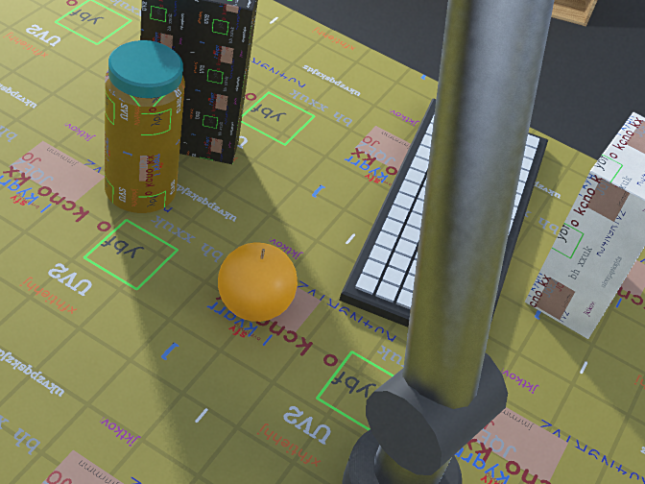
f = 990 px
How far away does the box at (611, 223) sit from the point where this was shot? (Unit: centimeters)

Roughly 80.0 cm.

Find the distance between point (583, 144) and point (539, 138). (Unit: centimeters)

Roughly 138.5 cm.

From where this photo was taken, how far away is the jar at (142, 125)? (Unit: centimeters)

Roughly 81.6 cm.

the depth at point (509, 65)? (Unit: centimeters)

Roughly 47.0 cm.

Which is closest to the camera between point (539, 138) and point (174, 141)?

Point (174, 141).

